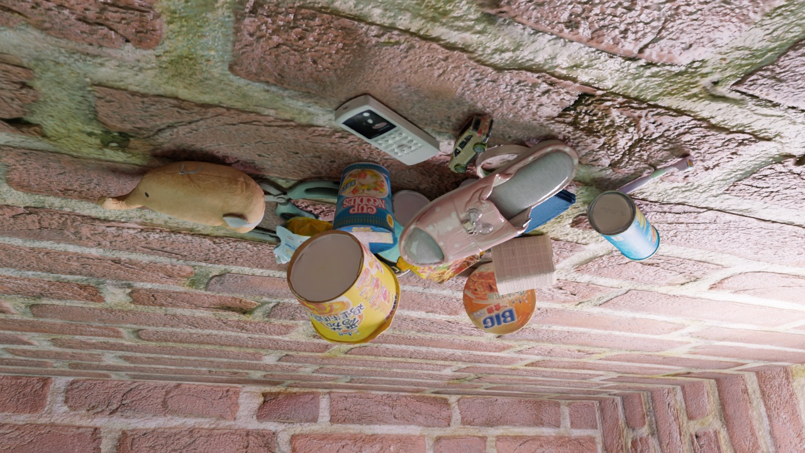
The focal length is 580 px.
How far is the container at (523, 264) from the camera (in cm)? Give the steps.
Endpoints: (493, 268), (553, 258)
True size: about 11.5 cm
Size in pixels = sqrt((553 - 493)^2 + (268 - 258)^2) = 61 px
Distance from the camera = focal length * true size / size in pixels = 580 * 11.5 / 61 = 109.3 cm
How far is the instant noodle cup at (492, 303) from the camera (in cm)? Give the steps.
Endpoints: (466, 281), (529, 320)
True size: about 15.8 cm
Size in pixels = sqrt((529 - 466)^2 + (320 - 281)^2) = 74 px
Distance from the camera = focal length * true size / size in pixels = 580 * 15.8 / 74 = 123.8 cm
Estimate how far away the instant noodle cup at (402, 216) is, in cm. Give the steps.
Endpoints: (417, 192), (394, 272)
True size: about 13.3 cm
Size in pixels = sqrt((417 - 394)^2 + (272 - 192)^2) = 83 px
Distance from the camera = focal length * true size / size in pixels = 580 * 13.3 / 83 = 92.9 cm
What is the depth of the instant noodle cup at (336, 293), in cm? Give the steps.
Endpoints: (288, 285), (399, 285)
True size: about 15.1 cm
Size in pixels = 399 - 288 = 111 px
Distance from the camera = focal length * true size / size in pixels = 580 * 15.1 / 111 = 78.9 cm
